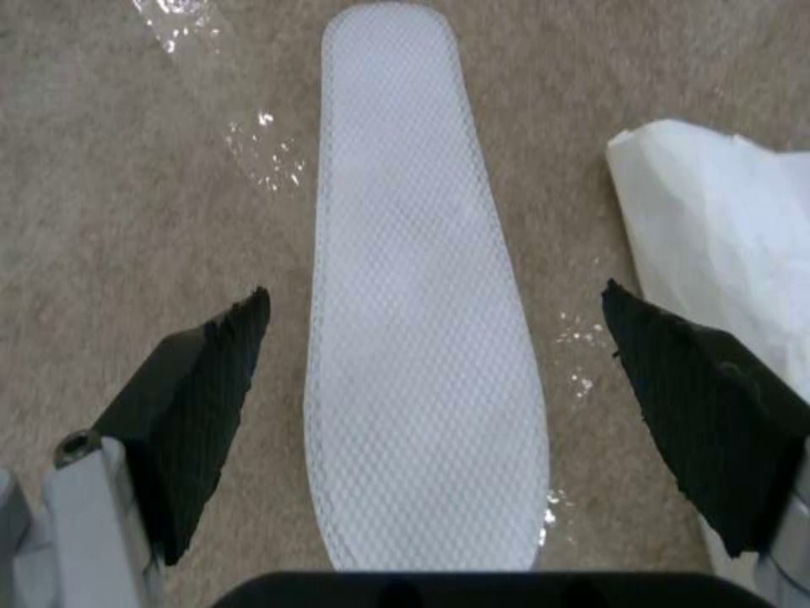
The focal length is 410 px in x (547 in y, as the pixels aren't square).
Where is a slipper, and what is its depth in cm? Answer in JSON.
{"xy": [422, 254], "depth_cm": 20.2}
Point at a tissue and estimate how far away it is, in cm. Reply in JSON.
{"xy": [717, 219], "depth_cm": 16.7}
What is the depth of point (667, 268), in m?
0.184
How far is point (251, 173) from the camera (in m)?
0.236
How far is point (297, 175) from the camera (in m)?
0.234
